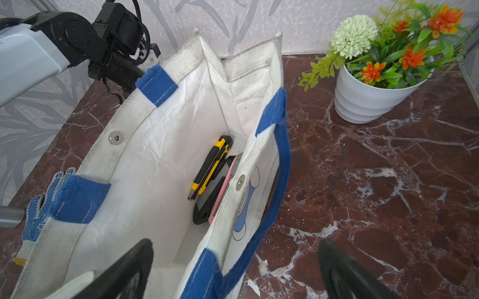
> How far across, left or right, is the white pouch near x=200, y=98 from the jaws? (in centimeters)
Left by 5.5 cm.
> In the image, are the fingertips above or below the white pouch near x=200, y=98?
Below.
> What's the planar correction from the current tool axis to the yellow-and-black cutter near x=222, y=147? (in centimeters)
Left by 2.9 cm, down by 7.6 cm.
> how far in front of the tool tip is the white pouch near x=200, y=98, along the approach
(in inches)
Around 8.2 in.
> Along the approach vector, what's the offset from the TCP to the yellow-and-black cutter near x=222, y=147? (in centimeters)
Around 28.0 cm.
